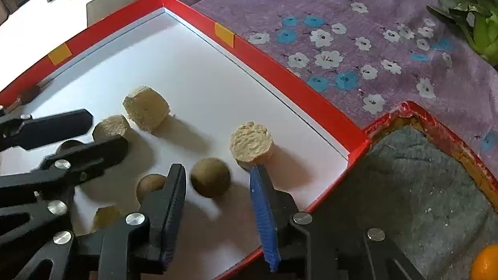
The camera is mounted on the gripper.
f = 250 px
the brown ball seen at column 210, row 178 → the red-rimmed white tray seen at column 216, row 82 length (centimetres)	8.4
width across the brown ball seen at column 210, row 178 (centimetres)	2.1
